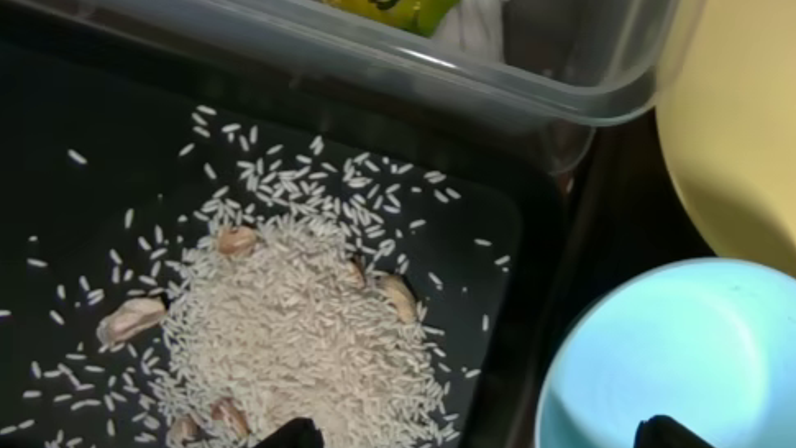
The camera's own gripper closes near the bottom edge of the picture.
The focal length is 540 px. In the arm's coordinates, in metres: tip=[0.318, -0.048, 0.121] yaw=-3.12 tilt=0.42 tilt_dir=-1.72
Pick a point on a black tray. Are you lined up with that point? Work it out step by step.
Black tray: pixel (48, 82)
Going straight down, the gripper lands at: (450, 325)
Gap right in the picture ≈ -0.160 m
Gap up in the picture ≈ 0.095 m
Picture right, in the arm's axes = (cos(yaw), sin(yaw)) = (cos(-3.12), sin(-3.12)) = (-1.000, -0.022)
Picture up, in the arm's axes = (-sin(yaw), cos(yaw)) = (0.022, -1.000)
Move = gap right × picture right + gap up × picture up = -0.160 × (-1.000, -0.022) + 0.095 × (0.022, -1.000) = (0.162, -0.091) m
Goal = tip + move = (0.318, -0.048) + (0.162, -0.091) = (0.480, -0.139) m
Distance to move = √(0.162² + (-0.091)²) = 0.186 m
Lined up (within 0.02 m)? 0.186 ≥ 0.02, so no
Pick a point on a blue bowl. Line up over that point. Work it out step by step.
Blue bowl: pixel (711, 345)
Going straight down, the gripper lands at: (450, 325)
Gap right in the picture ≈ 0.112 m
Gap up in the picture ≈ -0.008 m
Picture right, in the arm's axes = (cos(yaw), sin(yaw)) = (cos(-3.12), sin(-3.12)) = (-1.000, -0.022)
Picture up, in the arm's axes = (-sin(yaw), cos(yaw)) = (0.022, -1.000)
Move = gap right × picture right + gap up × picture up = 0.112 × (-1.000, -0.022) + (-0.008) × (0.022, -1.000) = (-0.112, 0.006) m
Goal = tip + move = (0.318, -0.048) + (-0.112, 0.006) = (0.206, -0.042) m
Distance to move = √((-0.112)² + 0.006²) = 0.112 m
Lined up before moving (within 0.02 m)? 0.112 ≥ 0.02, so no
